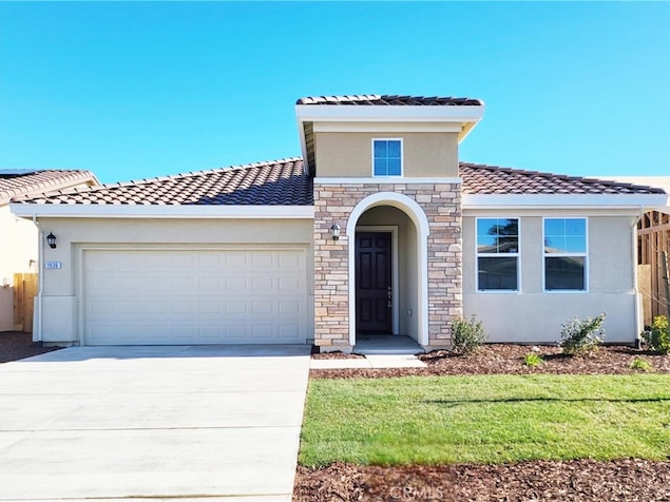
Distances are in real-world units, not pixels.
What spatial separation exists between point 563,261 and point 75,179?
17.4 metres

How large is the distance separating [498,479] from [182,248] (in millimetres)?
8979

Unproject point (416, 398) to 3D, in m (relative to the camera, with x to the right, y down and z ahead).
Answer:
(1.15, 2.07, 6.01)

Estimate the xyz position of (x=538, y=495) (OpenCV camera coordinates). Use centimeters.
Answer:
(170, 204, 357)

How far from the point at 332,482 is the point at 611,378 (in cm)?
557

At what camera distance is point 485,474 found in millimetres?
3895

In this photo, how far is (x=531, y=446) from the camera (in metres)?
4.37

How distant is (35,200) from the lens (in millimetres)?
10214

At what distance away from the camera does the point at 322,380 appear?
7103 millimetres

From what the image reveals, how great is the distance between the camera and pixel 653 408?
5.49m

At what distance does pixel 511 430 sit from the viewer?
4.74m

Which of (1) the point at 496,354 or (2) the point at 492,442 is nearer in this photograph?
(2) the point at 492,442

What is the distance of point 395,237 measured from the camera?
11575 millimetres

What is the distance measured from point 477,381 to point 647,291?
7.61 m

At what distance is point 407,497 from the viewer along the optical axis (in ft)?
11.7

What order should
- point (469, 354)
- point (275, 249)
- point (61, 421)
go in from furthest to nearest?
point (275, 249) → point (469, 354) → point (61, 421)

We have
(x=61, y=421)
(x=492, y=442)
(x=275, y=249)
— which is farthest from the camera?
(x=275, y=249)

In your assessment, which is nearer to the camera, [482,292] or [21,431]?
[21,431]

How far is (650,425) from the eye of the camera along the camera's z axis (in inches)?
194

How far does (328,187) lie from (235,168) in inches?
233

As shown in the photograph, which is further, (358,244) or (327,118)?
(358,244)

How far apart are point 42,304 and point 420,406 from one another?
31.3 ft

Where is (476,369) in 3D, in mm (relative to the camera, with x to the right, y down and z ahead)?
(2559, 2143, 7715)
